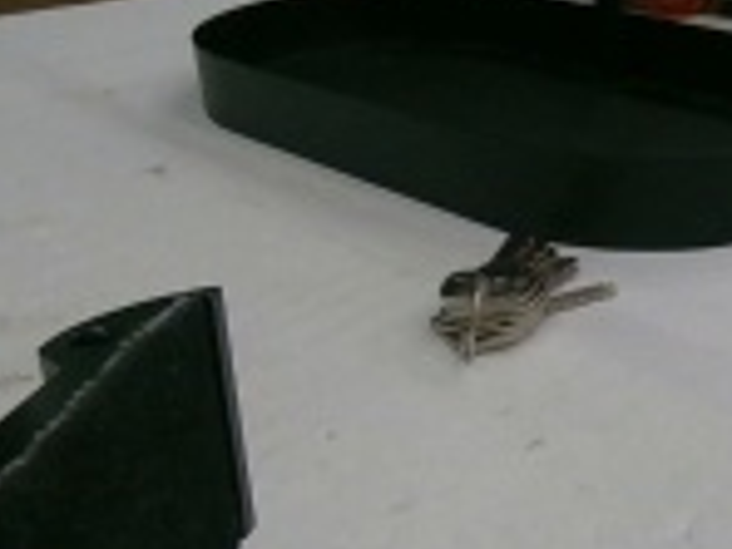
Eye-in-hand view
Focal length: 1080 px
Q: Find the distance between the surface at x=27, y=383 and the camera. Round it.
A: 0.28m
Q: Give an estimate of the distance between the surface at x=314, y=531 and the tray @ x=531, y=111. Round it.
A: 0.26m
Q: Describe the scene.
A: A bunch of metal keys lies on a white surface beside a dark green tray with rounded ends. Part of a dark green gripper shows at the lower left. The image is blurry, with a bit of something orange-red at the top right.
Q: How far is it from the surface at x=338, y=502 over to the surface at x=675, y=368? Round it.
A: 0.09m
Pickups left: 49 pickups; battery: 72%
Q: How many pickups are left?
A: There are 49 pickups left.
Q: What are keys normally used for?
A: Opening locks
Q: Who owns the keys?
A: I can't tell from the photo who owns them.
Q: Is the surface at x=675, y=368 in front of the tray @ x=531, y=111, as seen from the camera?
A: yes
